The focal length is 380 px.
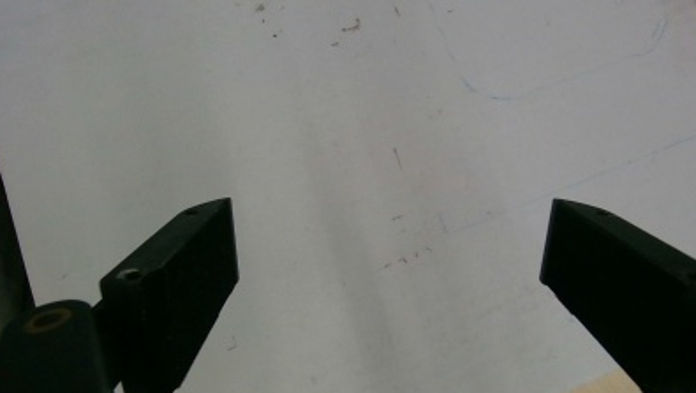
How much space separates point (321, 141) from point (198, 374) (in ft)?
0.529

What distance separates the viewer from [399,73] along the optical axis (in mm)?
263

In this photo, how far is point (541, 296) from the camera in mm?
249

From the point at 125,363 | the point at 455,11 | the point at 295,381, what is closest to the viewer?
the point at 125,363

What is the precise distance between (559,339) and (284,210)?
0.197 metres

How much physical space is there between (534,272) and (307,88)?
19.4 cm

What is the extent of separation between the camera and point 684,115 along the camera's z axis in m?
0.275

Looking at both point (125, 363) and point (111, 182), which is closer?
point (125, 363)

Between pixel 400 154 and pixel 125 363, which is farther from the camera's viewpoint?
pixel 400 154

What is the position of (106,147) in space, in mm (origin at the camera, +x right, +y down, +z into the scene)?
(-152, -31, 243)

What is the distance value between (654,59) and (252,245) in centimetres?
32.0

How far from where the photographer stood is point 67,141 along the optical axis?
242mm

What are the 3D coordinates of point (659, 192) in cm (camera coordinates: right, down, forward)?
(22.0, -0.3, 26.5)

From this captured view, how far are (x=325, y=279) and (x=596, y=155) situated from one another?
0.679 feet

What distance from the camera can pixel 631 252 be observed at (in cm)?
7.2

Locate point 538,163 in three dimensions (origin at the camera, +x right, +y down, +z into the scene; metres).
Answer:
(0.131, -0.023, 0.262)

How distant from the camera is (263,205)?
24.4cm

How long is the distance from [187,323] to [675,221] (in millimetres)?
321

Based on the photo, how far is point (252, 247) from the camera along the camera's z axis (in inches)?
9.47

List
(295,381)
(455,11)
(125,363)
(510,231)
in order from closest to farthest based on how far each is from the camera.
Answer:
1. (125,363)
2. (295,381)
3. (510,231)
4. (455,11)

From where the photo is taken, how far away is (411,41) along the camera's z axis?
0.267 metres

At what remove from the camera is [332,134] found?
254 mm

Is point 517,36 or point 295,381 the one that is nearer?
point 295,381
